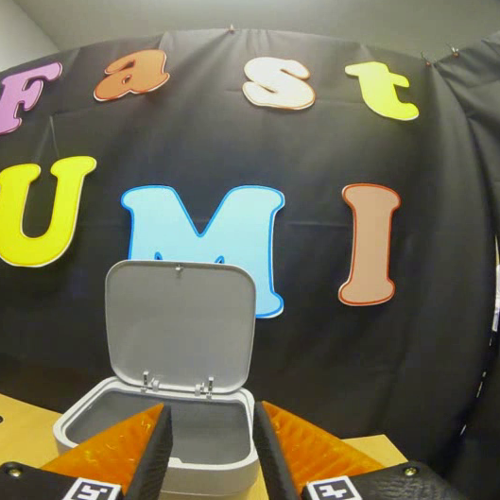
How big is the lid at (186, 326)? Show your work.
True span ~ 18.2 cm
Edge pixels: (106, 322), (253, 330)
Span in the image = sqrt((253 - 106)**2 + (330 - 322)**2) = 147 px
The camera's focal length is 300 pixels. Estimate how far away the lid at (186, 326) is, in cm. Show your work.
Distance from the camera = focal length * true span / span in the image = 300 * 18.2 / 147 = 37.1 cm
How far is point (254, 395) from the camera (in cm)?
61.4
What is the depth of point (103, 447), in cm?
9.9
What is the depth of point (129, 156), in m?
0.598
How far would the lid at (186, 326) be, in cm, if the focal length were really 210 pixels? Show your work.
Distance from the camera = focal length * true span / span in the image = 210 * 18.2 / 147 = 26.0 cm
